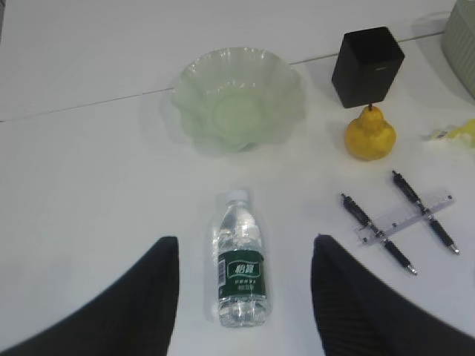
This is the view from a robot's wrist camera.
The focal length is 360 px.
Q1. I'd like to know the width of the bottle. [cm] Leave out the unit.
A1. 5.9

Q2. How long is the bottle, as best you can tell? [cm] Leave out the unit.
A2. 17.9

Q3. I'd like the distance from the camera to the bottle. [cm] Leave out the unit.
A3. 44.3

